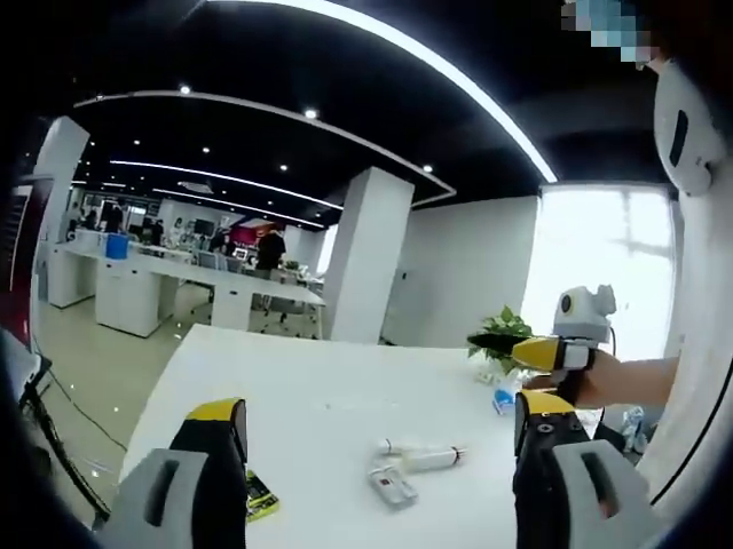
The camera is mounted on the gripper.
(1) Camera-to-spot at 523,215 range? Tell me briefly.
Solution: It's roughly 240 cm from the lens.
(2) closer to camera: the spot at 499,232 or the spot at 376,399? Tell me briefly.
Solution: Should be the spot at 376,399.
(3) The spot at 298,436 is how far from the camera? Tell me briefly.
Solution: Roughly 44 cm.
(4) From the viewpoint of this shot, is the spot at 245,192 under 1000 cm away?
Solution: Yep.
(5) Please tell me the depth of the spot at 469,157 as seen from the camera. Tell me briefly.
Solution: 242 cm, roughly.
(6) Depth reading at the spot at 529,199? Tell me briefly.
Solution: Depth: 235 cm.
